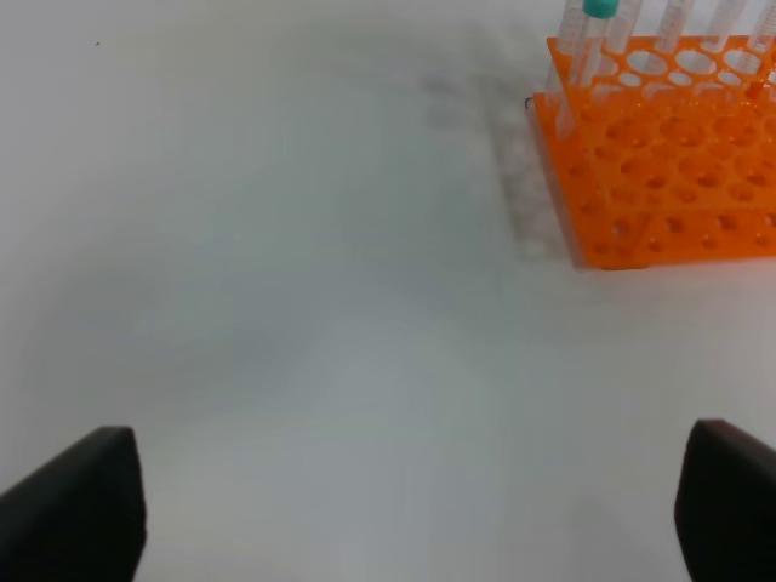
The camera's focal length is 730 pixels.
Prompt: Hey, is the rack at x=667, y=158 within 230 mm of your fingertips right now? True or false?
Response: False

